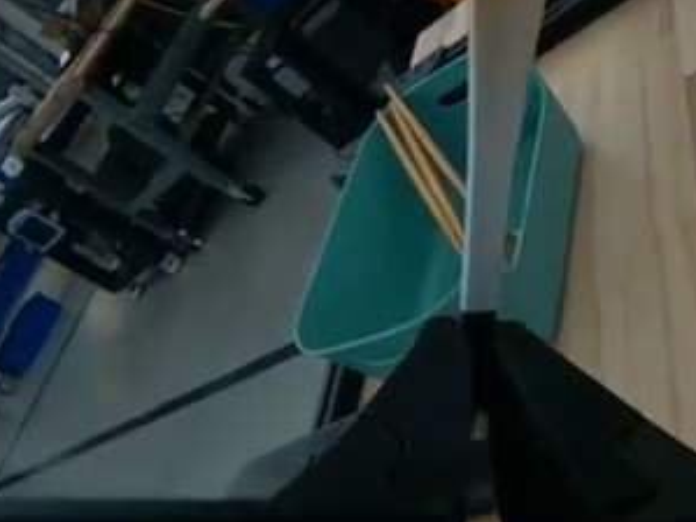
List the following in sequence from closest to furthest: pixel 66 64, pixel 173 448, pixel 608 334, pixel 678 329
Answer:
pixel 678 329 → pixel 608 334 → pixel 173 448 → pixel 66 64

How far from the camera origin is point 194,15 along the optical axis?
12.187 ft

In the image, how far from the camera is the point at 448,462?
6.6 centimetres

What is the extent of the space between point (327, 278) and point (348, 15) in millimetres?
2419

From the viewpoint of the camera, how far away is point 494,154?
8.8 cm

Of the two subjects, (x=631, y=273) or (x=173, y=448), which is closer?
(x=631, y=273)

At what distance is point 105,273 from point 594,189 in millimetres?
4144

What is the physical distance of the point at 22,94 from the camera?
12.590 ft

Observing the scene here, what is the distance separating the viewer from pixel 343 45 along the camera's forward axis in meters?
2.810

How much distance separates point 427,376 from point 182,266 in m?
4.067

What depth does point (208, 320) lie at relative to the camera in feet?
10.897

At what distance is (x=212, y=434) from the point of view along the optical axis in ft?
8.818

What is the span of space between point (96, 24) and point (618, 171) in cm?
381.9

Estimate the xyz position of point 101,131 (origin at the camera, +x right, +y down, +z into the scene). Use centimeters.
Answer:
(-123.9, -65.8, 392.7)

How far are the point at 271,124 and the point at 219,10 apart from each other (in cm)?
112.7

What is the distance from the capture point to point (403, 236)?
1.659 feet

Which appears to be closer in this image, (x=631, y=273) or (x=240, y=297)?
(x=631, y=273)

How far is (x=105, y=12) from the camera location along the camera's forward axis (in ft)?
12.610

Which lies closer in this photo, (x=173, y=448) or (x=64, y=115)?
(x=173, y=448)

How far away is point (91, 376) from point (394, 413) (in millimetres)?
4404

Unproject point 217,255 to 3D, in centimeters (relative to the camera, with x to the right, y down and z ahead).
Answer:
(-61.7, -3.1, 371.7)

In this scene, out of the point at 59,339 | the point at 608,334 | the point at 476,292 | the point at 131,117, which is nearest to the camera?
the point at 476,292

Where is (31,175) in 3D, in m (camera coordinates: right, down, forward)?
(-1.534, -0.418, 3.818)
